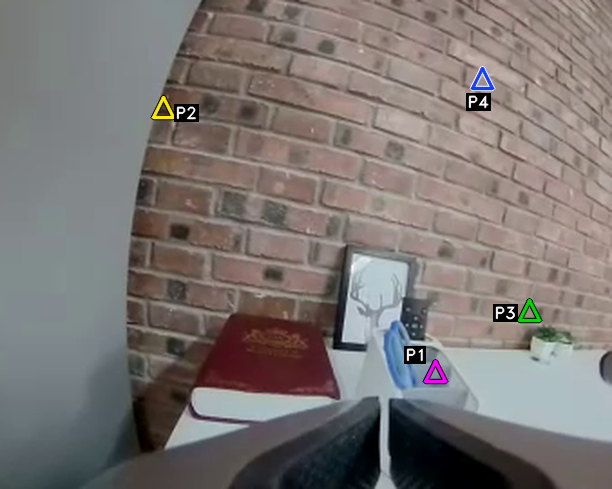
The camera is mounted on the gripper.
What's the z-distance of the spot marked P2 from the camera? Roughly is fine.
0.51 m
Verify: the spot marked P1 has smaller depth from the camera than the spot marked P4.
yes
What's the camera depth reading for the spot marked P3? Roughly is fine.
0.57 m
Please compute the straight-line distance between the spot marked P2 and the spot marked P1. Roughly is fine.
0.65 m
